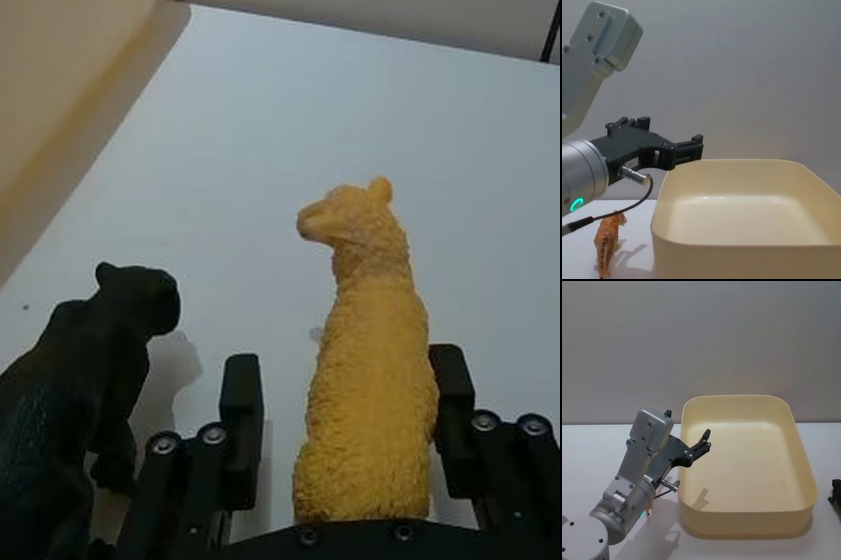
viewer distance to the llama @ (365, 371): 0.151 m
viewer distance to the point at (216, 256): 0.246 m
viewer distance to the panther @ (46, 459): 0.133 m
